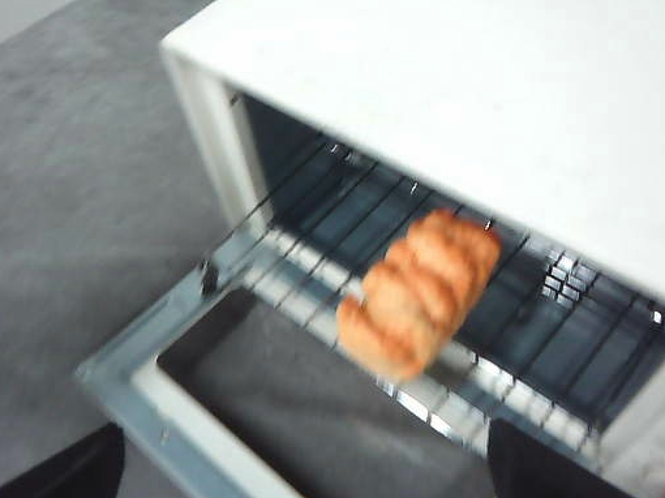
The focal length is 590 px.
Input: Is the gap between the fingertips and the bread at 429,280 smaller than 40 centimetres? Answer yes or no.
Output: Yes
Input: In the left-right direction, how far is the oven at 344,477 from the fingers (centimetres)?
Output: It's 2.5 centimetres right.
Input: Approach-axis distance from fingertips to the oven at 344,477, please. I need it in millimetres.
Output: Approximately 211 millimetres.
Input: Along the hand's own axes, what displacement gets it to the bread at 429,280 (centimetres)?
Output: The gripper should go 6.5 centimetres right, 3.1 centimetres down and 18.8 centimetres forward.
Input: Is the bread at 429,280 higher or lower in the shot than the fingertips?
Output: In the shot, the bread at 429,280 appears higher than the fingertips.
